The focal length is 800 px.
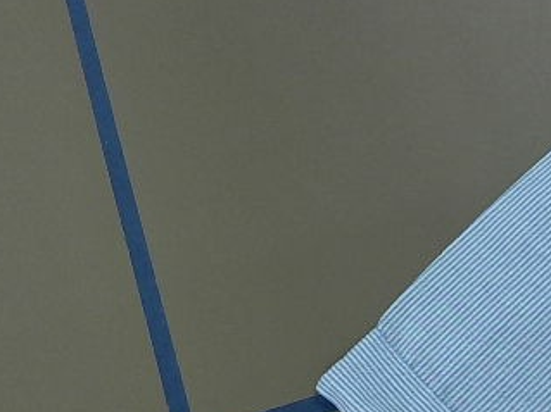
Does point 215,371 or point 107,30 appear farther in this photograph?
point 107,30

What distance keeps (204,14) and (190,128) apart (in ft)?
0.223

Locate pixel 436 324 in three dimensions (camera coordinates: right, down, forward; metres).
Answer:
(0.080, 0.059, 0.395)

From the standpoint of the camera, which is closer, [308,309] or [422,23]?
[308,309]

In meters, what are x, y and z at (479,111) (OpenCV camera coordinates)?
(0.109, -0.051, 0.430)

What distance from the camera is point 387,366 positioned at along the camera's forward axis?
388mm

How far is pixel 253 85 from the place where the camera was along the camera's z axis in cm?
43.9

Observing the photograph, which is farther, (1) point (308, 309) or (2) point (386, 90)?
(2) point (386, 90)

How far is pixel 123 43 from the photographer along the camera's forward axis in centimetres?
45.0

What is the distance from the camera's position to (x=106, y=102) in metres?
0.440

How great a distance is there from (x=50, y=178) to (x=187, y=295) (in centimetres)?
9.7

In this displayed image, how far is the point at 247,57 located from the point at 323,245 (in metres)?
0.114

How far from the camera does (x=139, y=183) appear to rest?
1.396 feet

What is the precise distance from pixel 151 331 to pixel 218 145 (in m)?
0.104

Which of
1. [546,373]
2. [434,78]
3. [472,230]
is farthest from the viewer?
[434,78]

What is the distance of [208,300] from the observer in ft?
1.331

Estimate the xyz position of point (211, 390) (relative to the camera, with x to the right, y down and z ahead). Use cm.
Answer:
(-3.1, 9.1, 39.2)

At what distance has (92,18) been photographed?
455mm

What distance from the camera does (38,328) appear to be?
0.405 meters

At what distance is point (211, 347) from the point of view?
0.399m

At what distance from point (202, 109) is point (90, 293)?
0.114m

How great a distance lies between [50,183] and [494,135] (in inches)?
9.27

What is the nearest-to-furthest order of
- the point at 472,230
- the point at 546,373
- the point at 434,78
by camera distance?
the point at 546,373
the point at 472,230
the point at 434,78
